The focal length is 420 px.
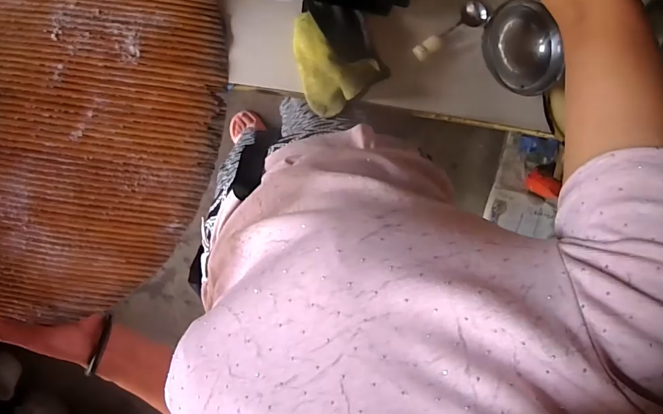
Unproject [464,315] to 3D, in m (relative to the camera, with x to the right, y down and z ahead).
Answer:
(0.063, 0.053, 0.188)

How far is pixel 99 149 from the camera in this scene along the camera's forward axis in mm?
291

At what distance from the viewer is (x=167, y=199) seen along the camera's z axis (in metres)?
0.317

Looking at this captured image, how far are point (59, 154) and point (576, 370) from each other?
361 mm

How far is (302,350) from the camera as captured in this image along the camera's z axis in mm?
216

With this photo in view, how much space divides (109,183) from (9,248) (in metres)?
0.111

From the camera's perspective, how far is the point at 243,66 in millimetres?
530

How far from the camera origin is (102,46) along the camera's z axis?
0.277m

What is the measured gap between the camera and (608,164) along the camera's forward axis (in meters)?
0.189

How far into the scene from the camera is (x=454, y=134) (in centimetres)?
141.7

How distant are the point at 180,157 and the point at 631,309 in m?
0.318

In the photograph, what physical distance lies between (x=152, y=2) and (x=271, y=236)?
21.3 cm

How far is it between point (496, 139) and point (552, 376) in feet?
4.742

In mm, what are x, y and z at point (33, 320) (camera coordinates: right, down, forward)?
(-251, 111, 283)

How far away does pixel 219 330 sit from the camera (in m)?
0.251

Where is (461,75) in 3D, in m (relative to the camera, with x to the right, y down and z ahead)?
(0.195, -0.191, 0.578)

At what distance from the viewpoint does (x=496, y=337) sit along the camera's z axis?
0.583ft
